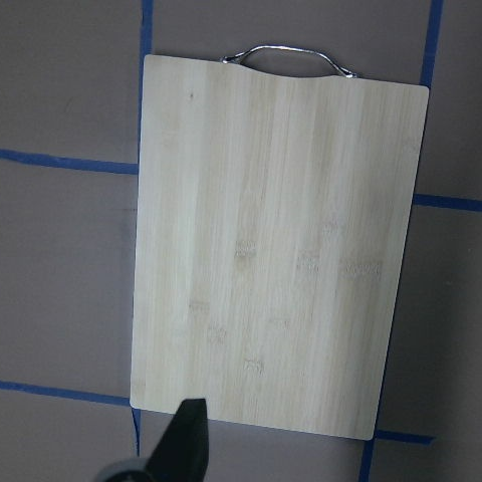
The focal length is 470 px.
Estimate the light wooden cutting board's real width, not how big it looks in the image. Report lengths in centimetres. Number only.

24.2

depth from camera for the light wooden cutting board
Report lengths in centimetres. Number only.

41.0

